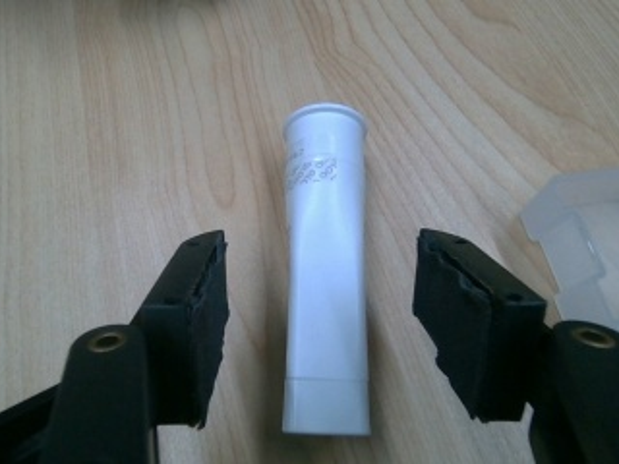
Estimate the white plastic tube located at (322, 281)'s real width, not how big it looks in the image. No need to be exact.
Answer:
18 millimetres.
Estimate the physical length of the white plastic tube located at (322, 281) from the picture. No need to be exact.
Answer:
88 millimetres.
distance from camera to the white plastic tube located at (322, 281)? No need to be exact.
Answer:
106 millimetres.
